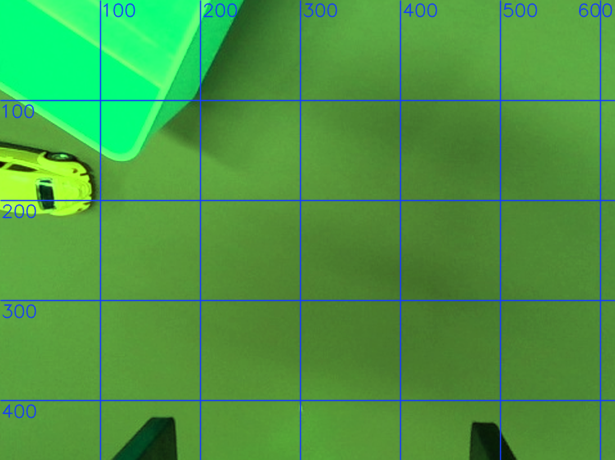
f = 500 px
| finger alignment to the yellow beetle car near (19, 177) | 9 in to the left; 4 in up |
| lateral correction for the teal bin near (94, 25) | Left |
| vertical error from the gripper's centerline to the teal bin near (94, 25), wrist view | 8 in up |
